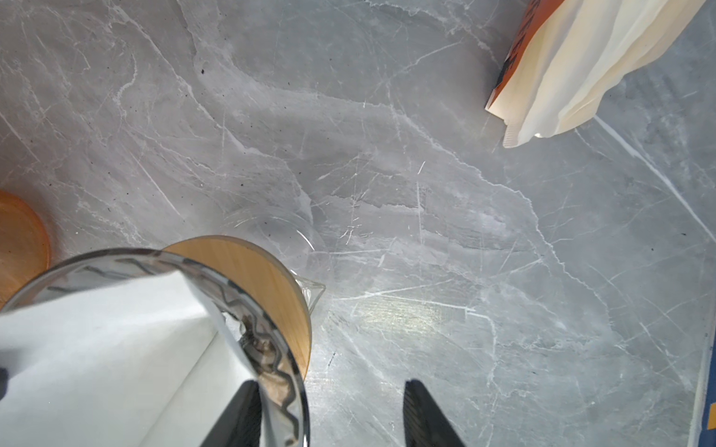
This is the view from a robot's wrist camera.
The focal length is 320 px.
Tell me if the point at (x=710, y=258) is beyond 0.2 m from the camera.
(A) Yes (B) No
(A) Yes
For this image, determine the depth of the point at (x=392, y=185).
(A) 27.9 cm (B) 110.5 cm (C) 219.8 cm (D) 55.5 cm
(A) 27.9 cm
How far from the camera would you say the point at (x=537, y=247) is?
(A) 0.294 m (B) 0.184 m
(A) 0.294 m
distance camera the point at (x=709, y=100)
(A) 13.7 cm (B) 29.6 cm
(B) 29.6 cm
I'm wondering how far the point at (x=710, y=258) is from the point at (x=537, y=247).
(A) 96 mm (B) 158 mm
(B) 158 mm
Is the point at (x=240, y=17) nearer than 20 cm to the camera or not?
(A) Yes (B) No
(B) No
